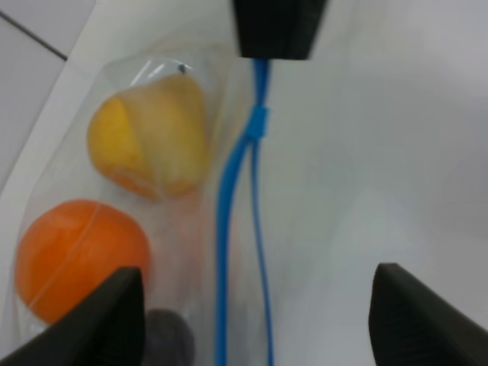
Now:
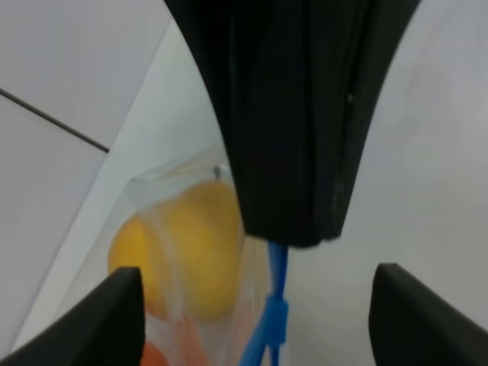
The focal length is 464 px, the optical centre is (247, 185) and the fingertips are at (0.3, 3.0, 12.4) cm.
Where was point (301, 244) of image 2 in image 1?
[282, 56]
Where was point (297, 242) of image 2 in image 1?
[279, 54]
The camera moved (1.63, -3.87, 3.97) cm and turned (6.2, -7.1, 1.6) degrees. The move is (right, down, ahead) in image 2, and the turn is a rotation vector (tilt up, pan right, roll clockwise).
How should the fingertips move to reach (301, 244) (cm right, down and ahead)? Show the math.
Same point in image 1: (282, 56)
Lens distortion: small
Corrected for the turn = (282, 56) rotated by (-6.2, 7.1, -1.6) degrees = (336, 105)
Disparity in y = 105 - 244 = -139 px
Pixels from centre = 105 - 185 = -80 px
Depth = (focal length * move down - pixels from centre * move ahead) / disparity = (464 * (-3.87) - (-80) * 3.97) / (-139) = (-1795.68 - (-317.6)) / (-139) = -1478.08 / (-139) = 10.6 cm
Right of the camera = (x - centre x) * depth / focal length = (301 - 247) * 10.6 / 464 = 1.2 cm
Down from the camera = (y - centre y) * depth / focal length = (244 - 185) * 10.6 / 464 = 1.3 cm
From the fingertips = (right, down, depth) - fingertips = (1.2, 1.3, 10.6) - (0.3, 3.0, 12.4) = (0.9, -1.7, -1.8) cm
Would closing now pinch that exact spot? no
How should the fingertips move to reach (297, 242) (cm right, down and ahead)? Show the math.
Same point in image 1: (279, 54)
Lens distortion: small
Corrected for the turn = (279, 54) rotated by (-6.2, 7.1, -1.6) degrees = (333, 104)
Disparity in y = 104 - 242 = -138 px
Pixels from centre = 104 - 185 = -81 px
Depth = (focal length * move down - pixels from centre * move ahead) / disparity = (464 * (-3.87) - (-81) * 3.97) / (-138) = (-1795.68 - (-321.57)) / (-138) = -1474.11 / (-138) = 10.7 cm
Right of the camera = (x - centre x) * depth / focal length = (297 - 247) * 10.7 / 464 = 1.2 cm
Down from the camera = (y - centre y) * depth / focal length = (242 - 185) * 10.7 / 464 = 1.3 cm
From the fingertips = (right, down, depth) - fingertips = (1.2, 1.3, 10.7) - (0.3, 3.0, 12.4) = (0.9, -1.7, -1.7) cm
Would closing now pinch that exact spot? no
